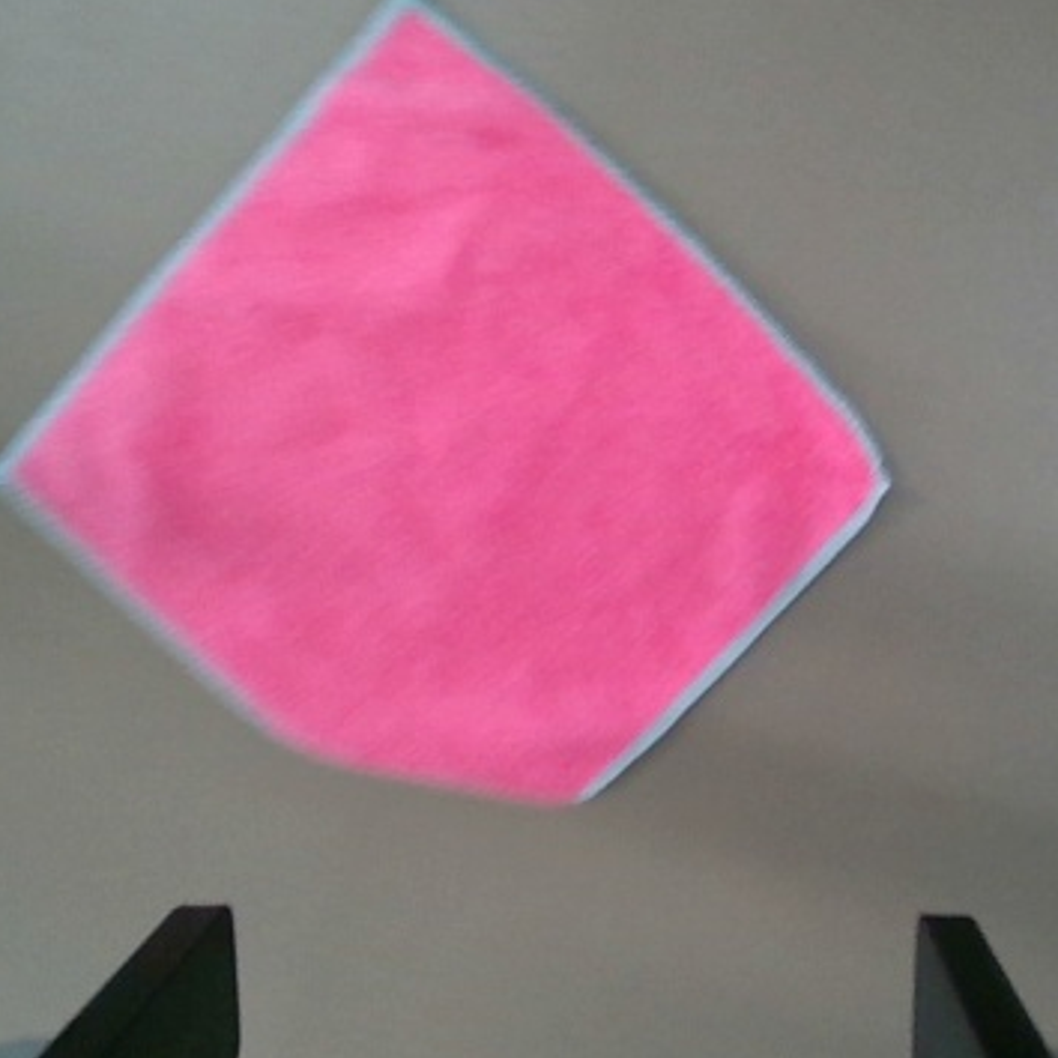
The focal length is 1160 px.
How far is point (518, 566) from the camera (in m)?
0.424
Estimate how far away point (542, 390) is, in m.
0.411
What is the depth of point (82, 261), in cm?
40.3
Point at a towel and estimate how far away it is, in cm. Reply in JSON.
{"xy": [446, 455], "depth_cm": 41.6}
